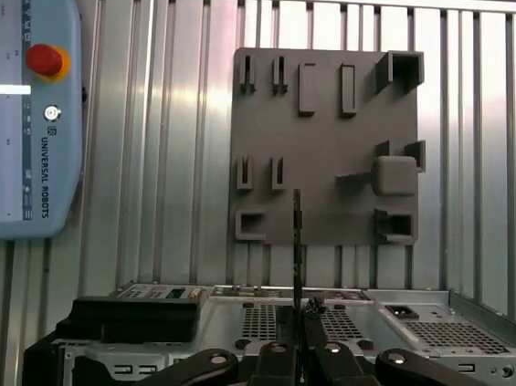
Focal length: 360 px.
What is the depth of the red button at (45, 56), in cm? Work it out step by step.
Actual span ≈ 2.8 cm
Edges: (36, 72), (51, 47)
Span in the image = √((51 - 36)² + (72 - 47)²) = 29 px
Depth = focal length · actual span / span in the image = 360 · 2.8 / 29 = 34.8 cm
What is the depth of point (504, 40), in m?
0.423
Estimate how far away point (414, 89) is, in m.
0.408
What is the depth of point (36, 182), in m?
0.352
